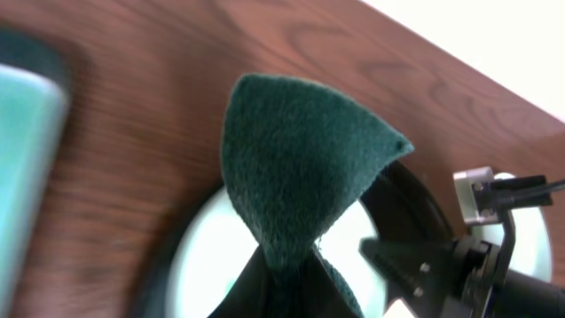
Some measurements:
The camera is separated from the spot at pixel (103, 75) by 20.6 cm.
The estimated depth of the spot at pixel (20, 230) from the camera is 16.5 cm.
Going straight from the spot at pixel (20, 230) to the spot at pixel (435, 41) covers 52.1 cm.
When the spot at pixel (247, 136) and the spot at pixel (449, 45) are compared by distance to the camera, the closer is the spot at pixel (247, 136).
